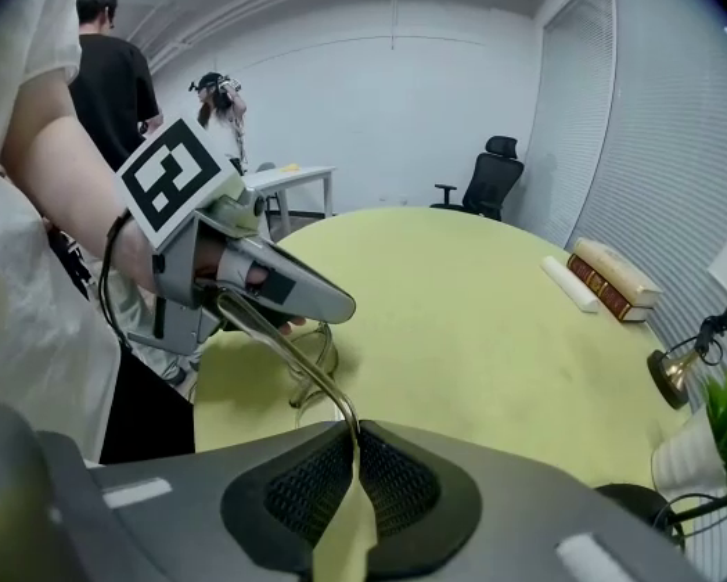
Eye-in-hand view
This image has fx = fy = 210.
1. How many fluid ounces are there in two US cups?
16 fluid ounces
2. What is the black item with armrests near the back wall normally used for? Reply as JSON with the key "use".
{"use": "sitting on, for example at a desk"}
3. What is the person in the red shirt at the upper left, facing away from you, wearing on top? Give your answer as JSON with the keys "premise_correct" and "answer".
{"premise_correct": false, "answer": "The person facing away at the upper left is wearing a black shirt, not a red one."}
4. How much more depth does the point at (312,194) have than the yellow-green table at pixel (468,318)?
About 248 cm.
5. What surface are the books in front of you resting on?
A rounded yellow-green table
